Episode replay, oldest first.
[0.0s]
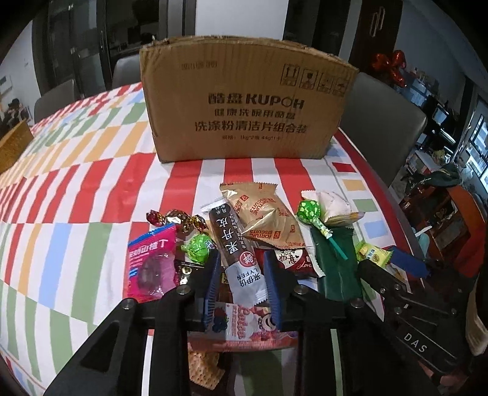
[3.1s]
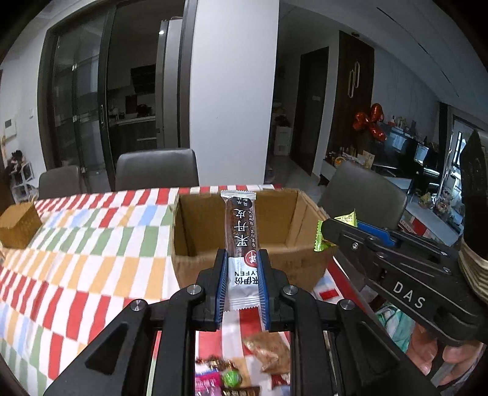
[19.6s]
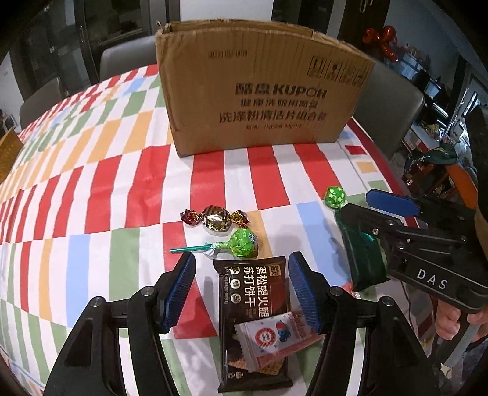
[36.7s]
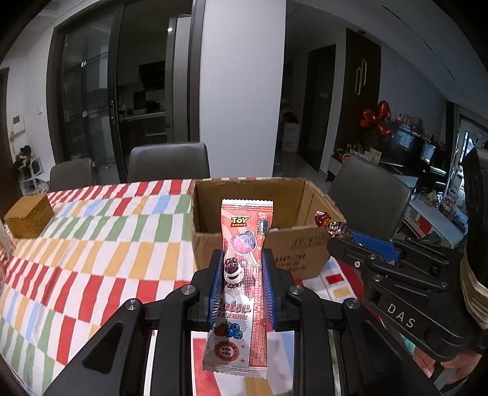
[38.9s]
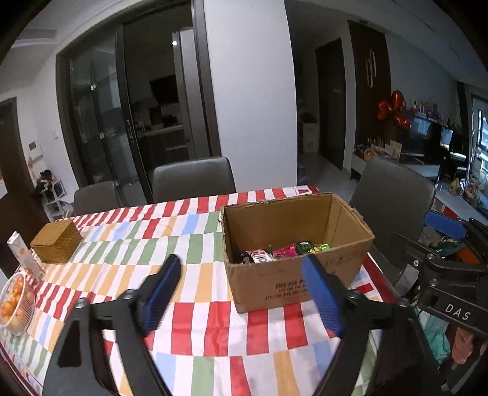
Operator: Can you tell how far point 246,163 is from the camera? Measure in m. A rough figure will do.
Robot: 1.44m
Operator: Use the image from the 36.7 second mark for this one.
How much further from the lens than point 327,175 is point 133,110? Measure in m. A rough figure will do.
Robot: 0.43m
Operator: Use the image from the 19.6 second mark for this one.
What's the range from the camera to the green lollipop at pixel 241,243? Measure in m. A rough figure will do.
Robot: 0.15m
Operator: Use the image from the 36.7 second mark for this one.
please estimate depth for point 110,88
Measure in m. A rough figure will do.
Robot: 1.01m
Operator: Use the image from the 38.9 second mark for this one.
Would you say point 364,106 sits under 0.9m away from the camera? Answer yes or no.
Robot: no
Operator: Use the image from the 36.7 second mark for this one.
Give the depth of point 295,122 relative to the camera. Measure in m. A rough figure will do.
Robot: 3.25m
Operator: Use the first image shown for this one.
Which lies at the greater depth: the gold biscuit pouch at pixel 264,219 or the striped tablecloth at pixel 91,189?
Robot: the striped tablecloth
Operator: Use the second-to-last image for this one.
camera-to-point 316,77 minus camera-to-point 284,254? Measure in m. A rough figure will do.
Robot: 2.17m
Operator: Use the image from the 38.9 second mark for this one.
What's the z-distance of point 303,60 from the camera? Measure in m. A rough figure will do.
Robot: 2.76m
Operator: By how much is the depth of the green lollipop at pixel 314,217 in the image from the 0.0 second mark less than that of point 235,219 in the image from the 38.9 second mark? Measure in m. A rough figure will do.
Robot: 0.19m
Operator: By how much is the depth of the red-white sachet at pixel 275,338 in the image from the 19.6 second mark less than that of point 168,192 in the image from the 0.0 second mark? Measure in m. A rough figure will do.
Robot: 0.09m
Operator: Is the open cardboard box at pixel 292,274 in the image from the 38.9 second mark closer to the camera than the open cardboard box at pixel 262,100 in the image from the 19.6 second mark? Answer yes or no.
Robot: no
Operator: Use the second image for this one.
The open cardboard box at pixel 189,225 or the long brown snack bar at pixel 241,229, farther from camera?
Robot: the open cardboard box
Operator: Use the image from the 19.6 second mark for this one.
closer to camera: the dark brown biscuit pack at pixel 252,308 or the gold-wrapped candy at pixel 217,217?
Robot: the dark brown biscuit pack
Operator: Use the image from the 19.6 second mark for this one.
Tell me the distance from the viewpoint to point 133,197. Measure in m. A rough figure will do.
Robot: 0.19m
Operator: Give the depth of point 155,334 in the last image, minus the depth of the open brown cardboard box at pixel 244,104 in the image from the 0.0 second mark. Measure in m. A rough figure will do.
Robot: 0.10m
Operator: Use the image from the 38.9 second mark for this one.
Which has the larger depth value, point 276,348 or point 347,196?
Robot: point 347,196
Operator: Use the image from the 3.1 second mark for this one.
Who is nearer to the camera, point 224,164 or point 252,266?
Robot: point 252,266
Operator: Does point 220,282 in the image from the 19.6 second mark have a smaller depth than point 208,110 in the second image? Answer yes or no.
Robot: yes
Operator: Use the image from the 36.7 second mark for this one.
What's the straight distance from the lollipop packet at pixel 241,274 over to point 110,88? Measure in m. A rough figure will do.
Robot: 1.73m
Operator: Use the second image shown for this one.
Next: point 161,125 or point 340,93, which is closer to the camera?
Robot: point 161,125
